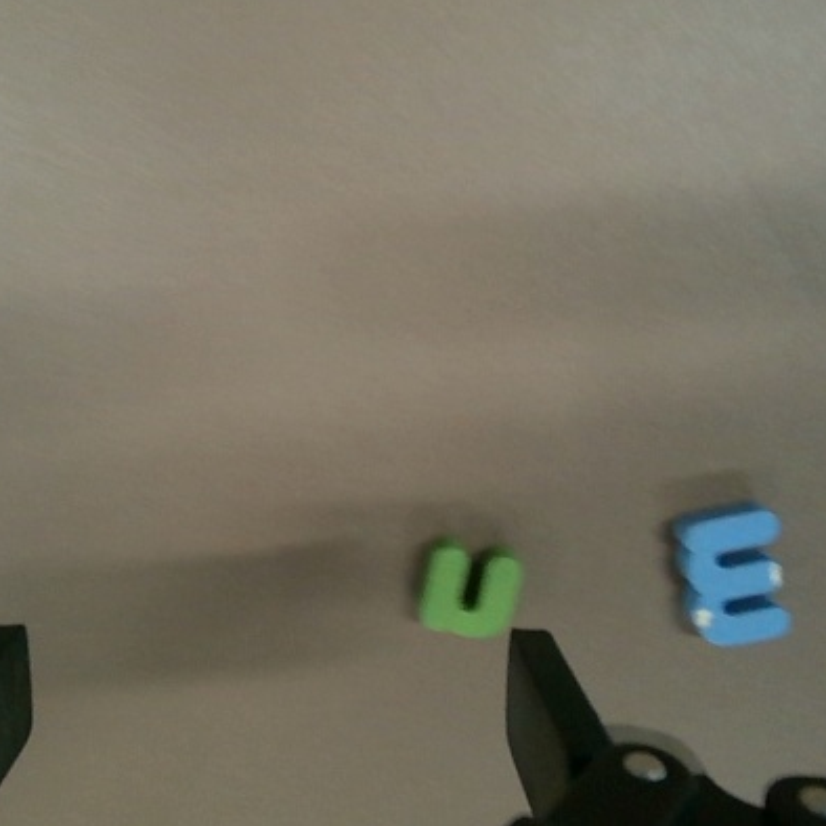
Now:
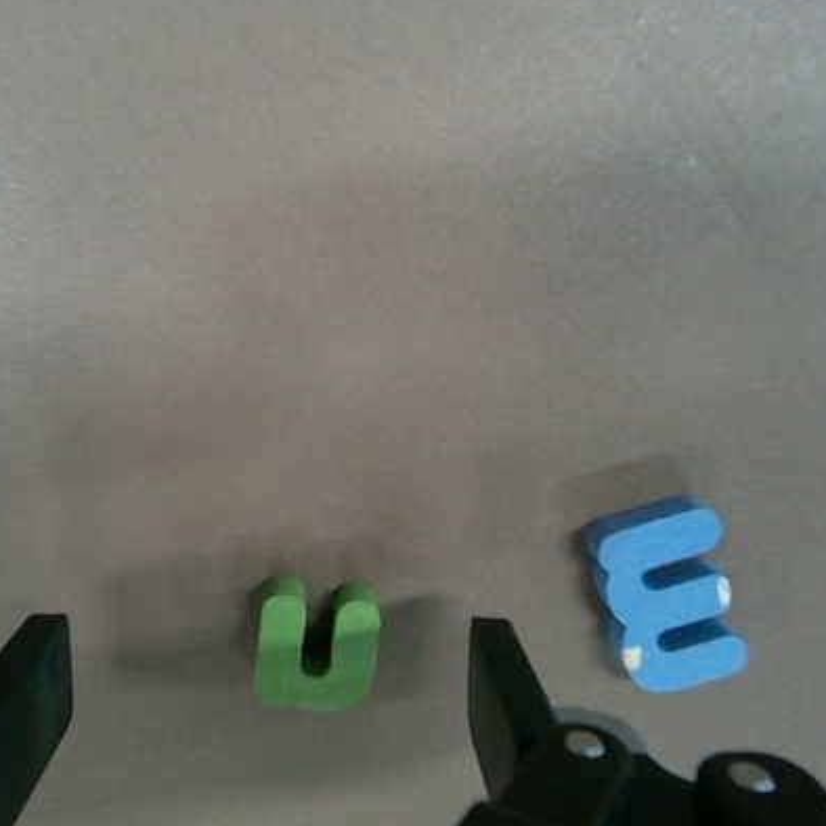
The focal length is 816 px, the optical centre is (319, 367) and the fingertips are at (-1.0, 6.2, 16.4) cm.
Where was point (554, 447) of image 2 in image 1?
[648, 457]
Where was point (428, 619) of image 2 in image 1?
[551, 577]
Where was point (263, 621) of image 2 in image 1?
[430, 567]
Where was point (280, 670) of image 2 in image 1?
[441, 604]
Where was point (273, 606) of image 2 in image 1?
[441, 556]
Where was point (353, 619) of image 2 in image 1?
[501, 571]
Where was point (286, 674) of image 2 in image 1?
[446, 607]
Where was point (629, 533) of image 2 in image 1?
[707, 525]
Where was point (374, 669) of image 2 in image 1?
[514, 609]
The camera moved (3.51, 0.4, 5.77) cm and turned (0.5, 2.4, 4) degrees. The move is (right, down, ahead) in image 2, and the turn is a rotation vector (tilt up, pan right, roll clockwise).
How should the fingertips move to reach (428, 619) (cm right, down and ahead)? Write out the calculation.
In image 1: (551, 577)
Lens distortion: small
With the camera's turn undone = (551, 577) rotated by (-0.5, -2.4, -4) degrees = (529, 567)
Disparity in x = 529 − 428 = 101 px
Pixels from centre = 529 − 319 = 210 px
Depth = (focal length × move right − pixels from centre × move ahead) ÷ disparity = (816 × 3.51 − 210 × 5.77) ÷ 101 = (2864.16 − 1211.7) ÷ 101 = 1652.46 ÷ 101 = 16.4 cm
Right of the camera = (x − centre x) × depth ÷ focal length = (428 − 319) × 16.4 ÷ 816 = 2.2 cm
Down from the camera = (y − centre y) × depth ÷ focal length = (619 − 367) × 16.4 ÷ 816 = 5.1 cm
From the fingertips = (right, down, depth) − fingertips = (2.2, 5.1, 16.4) − (-1.0, 6.2, 16.4) = (3.2, -1.1, 0.0) cm
Between the fingers? maybe
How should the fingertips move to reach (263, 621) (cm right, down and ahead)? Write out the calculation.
In image 1: (430, 567)
Lens distortion: small
With the camera's turn undone = (430, 567) rotated by (-0.5, -2.4, -4) degrees = (409, 566)
Disparity in x = 409 − 263 = 146 px
Pixels from centre = 409 − 319 = 90 px
Depth = (focal length × move right − pixels from centre × move ahead) ÷ disparity = (816 × 3.51 − 90 × 5.77) ÷ 146 = (2864.16 − 519.3) ÷ 146 = 2344.86 ÷ 146 = 16.1 cm
Right of the camera = (x − centre x) × depth ÷ focal length = (263 − 319) × 16.1 ÷ 816 = -1.1 cm
Down from the camera = (y − centre y) × depth ÷ focal length = (621 − 367) × 16.1 ÷ 816 = 5.0 cm
From the fingertips = (right, down, depth) − fingertips = (-1.1, 5.0, 16.1) − (-1.0, 6.2, 16.4) = (-0.1, -1.2, -0.3) cm
Between the fingers? maybe
